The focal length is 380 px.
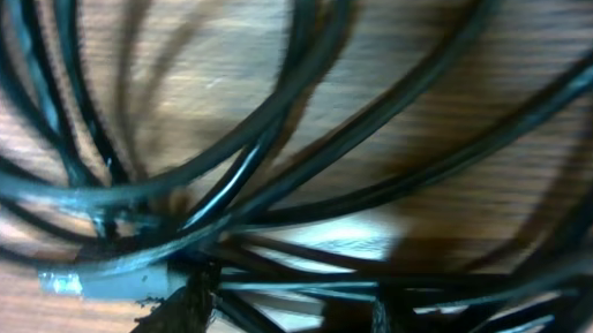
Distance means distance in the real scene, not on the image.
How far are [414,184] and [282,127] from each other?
0.035 m

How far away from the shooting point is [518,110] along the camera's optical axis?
0.255 ft

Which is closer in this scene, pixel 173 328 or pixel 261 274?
pixel 173 328

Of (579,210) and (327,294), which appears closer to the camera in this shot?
(579,210)

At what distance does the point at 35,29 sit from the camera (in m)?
0.097

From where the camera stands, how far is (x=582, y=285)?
88mm

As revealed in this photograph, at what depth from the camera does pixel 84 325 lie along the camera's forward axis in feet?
0.470

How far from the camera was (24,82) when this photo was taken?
105 mm

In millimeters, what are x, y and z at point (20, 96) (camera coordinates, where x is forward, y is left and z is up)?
(106, 79, 20)

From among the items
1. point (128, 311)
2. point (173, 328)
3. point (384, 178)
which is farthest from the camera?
point (128, 311)

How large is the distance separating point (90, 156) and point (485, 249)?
111mm

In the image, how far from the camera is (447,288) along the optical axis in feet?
0.312

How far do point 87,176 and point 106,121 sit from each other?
20 mm

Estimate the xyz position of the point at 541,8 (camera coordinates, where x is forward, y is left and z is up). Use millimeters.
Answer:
(70, -46, 30)

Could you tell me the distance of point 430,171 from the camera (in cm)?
8.7

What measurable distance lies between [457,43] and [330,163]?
38 millimetres

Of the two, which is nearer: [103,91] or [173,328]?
[173,328]

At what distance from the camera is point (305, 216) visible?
0.099 m

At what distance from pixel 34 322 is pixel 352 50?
0.165 m

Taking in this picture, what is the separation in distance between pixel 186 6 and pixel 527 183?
0.286 ft

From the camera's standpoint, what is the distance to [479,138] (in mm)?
82

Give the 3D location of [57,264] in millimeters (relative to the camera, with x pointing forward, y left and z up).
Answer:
(127, 83, -34)

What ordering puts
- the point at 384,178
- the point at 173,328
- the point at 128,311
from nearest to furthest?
the point at 173,328 < the point at 384,178 < the point at 128,311
